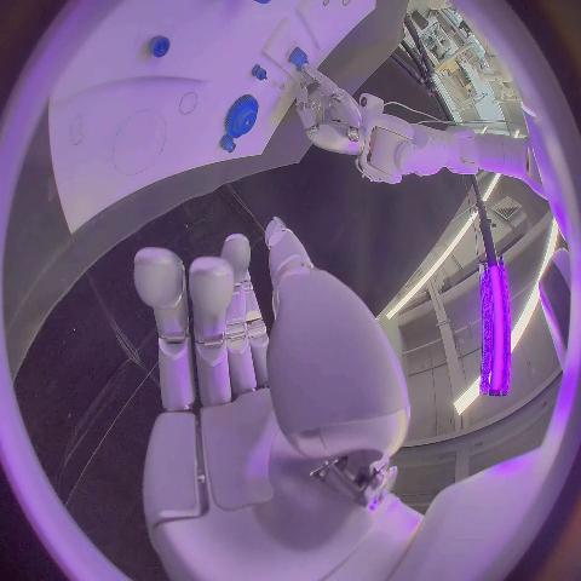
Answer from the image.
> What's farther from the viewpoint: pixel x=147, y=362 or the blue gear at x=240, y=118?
pixel x=147, y=362
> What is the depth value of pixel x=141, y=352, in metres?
0.495
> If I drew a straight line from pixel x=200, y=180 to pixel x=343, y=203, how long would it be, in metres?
0.731
